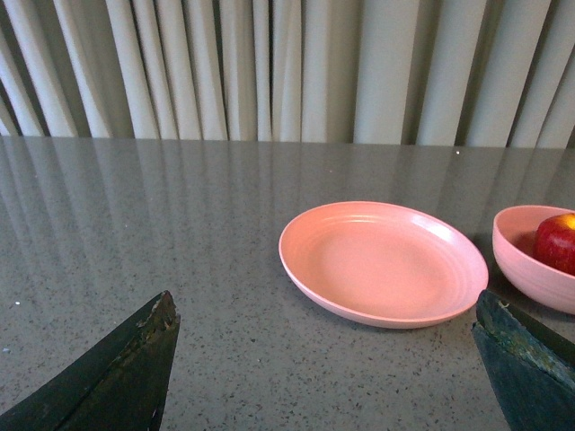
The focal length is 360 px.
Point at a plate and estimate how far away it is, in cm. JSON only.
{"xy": [382, 262], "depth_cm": 36.6}
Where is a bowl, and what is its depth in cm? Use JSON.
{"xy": [526, 270], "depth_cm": 28.9}
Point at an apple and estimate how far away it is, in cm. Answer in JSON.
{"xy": [557, 243], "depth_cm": 31.4}
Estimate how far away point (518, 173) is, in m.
0.605
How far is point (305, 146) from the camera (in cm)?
71.3
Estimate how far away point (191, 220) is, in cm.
44.5
